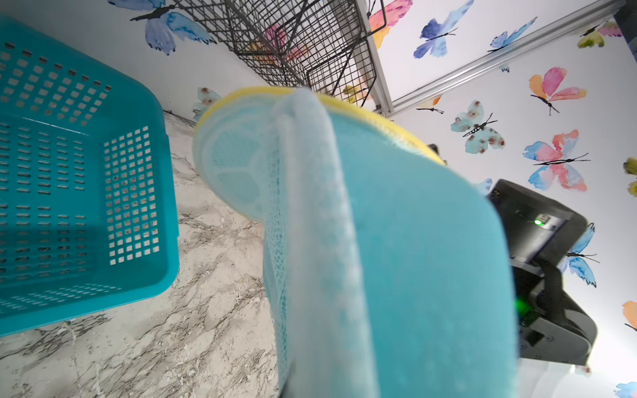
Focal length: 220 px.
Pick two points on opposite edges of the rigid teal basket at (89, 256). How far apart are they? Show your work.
True size ≈ 26.2 cm
Opposite edges: (89, 57), (89, 313)
Size in the image = 313 - 57 = 256 px
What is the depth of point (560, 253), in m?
0.162
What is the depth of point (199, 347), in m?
0.380
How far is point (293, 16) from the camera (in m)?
0.367
